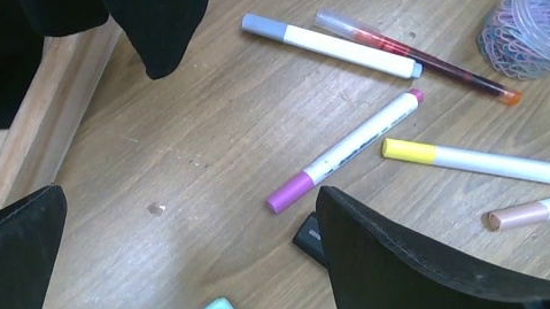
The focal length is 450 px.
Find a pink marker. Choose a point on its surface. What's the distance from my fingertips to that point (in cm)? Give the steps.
Where the fingertips would meet: pixel (189, 197), depth ≈ 14.9 cm
Pink marker: pixel (408, 101), depth ≈ 28.8 cm
Forward = object depth − fingertip depth = 28.8 − 14.9 = 13.9 cm
Right of the fingertips ≈ 13.5 cm
Down from the fingertips ≈ -4.4 cm
Distance = √(forward² + right² + down²) = √(13.9² + 13.5² + (-4.4)²) = 19.9 cm
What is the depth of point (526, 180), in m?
0.283
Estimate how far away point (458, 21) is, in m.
0.307
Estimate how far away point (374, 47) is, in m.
0.302
